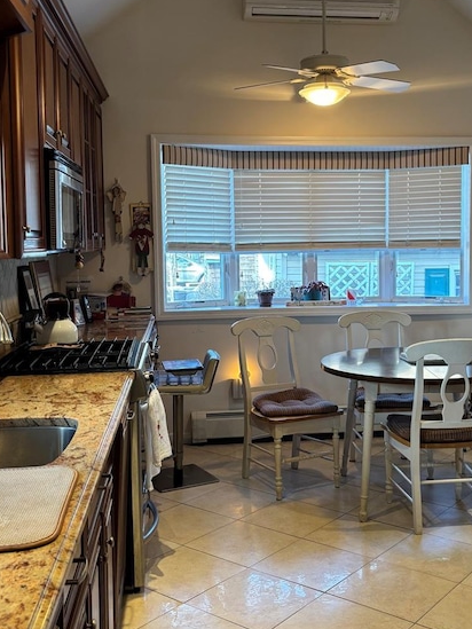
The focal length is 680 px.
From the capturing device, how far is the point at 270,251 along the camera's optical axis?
201 inches

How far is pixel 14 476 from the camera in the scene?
1.62 meters

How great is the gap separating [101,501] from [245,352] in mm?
3140

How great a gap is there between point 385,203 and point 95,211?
2197 mm

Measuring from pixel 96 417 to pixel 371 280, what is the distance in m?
3.51

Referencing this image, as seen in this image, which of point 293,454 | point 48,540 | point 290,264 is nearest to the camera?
point 48,540

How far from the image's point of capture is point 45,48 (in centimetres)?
271

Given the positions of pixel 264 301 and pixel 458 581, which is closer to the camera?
pixel 458 581

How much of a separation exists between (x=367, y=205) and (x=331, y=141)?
1.98 feet

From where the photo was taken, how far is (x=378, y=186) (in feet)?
16.8

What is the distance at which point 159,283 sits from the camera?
4.81m

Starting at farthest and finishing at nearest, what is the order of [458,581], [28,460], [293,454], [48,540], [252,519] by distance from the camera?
[293,454] → [252,519] → [458,581] → [28,460] → [48,540]

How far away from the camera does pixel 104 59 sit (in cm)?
462

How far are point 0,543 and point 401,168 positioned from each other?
14.4 ft

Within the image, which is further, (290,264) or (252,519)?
(290,264)

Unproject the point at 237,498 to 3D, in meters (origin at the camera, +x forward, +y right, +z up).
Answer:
(3.92, 0.01, -1.04)

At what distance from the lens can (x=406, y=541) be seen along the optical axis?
333 centimetres

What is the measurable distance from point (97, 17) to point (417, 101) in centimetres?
230

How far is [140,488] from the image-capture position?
285 cm

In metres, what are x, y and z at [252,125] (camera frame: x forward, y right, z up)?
(4.79, 0.12, 1.35)

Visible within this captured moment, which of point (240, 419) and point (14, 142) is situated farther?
point (240, 419)

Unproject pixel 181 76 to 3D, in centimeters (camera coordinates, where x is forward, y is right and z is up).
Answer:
(469, -38, 166)

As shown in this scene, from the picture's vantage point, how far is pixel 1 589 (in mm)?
1136
